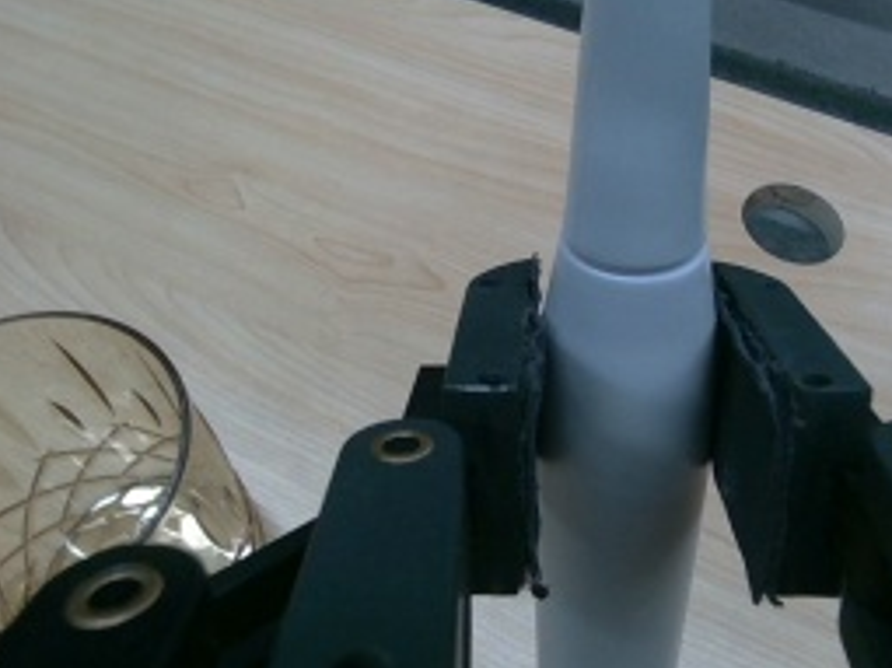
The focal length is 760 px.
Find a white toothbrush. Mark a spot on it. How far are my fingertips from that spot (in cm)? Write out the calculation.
Where the fingertips would meet: pixel (615, 320), depth ≈ 11.2 cm
White toothbrush: pixel (634, 208), depth ≈ 7.9 cm
Forward = object depth - fingertip depth = 7.9 - 11.2 = -3.3 cm
Right of the fingertips ≈ -0.1 cm
Down from the fingertips ≈ -1.4 cm
Total distance = √(forward² + right² + down²) = √((-3.3)² + (-0.1)² + (-1.4)²) = 3.6 cm
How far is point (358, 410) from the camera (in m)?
0.287
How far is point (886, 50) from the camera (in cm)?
137.6
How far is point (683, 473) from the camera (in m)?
0.092
